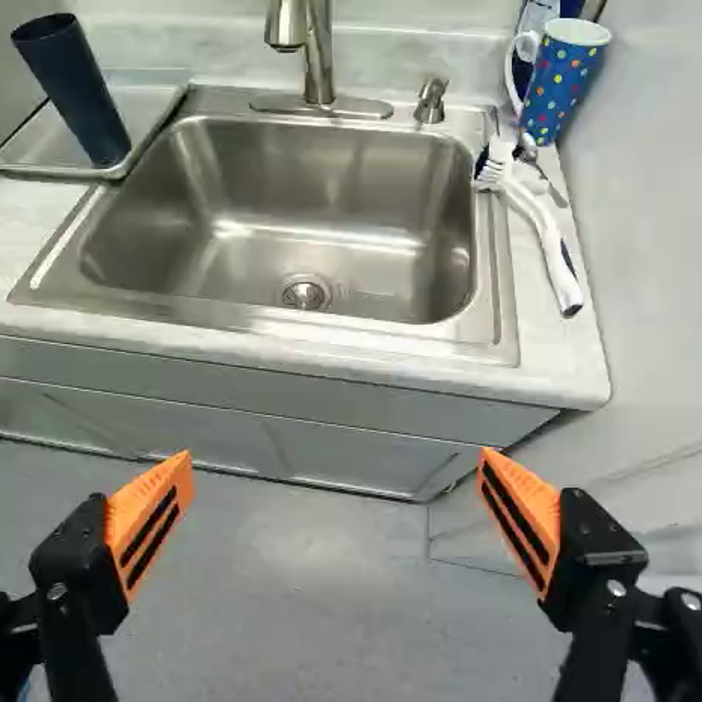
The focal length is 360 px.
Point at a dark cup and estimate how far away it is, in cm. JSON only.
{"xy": [79, 94], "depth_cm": 49.1}
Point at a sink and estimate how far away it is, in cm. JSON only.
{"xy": [266, 249], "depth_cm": 77.6}
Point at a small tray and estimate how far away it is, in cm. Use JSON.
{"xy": [62, 160], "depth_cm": 58.8}
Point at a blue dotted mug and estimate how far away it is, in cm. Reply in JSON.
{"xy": [563, 73], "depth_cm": 49.0}
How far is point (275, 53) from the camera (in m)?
0.65
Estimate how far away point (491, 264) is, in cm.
46.6
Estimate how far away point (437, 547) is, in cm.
100.4
